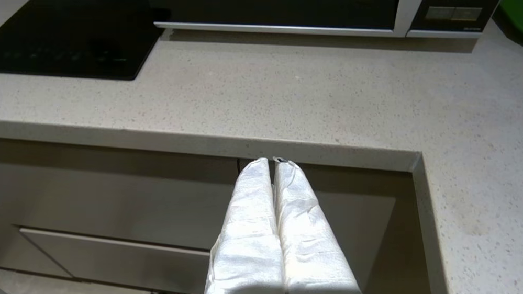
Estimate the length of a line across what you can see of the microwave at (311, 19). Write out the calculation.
True size ~ 46.6 cm
Edges: (154, 19), (489, 19)
Size in the image = 489 - 154 = 335 px
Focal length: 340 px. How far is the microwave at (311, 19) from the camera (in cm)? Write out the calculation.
Depth = focal length * true size / size in the image = 340 * 46.6 / 335 = 47.3 cm
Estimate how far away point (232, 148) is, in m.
0.421
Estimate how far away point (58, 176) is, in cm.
56.9
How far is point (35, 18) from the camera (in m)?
0.641
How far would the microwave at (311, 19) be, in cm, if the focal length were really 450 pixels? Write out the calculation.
Depth = focal length * true size / size in the image = 450 * 46.6 / 335 = 62.6 cm
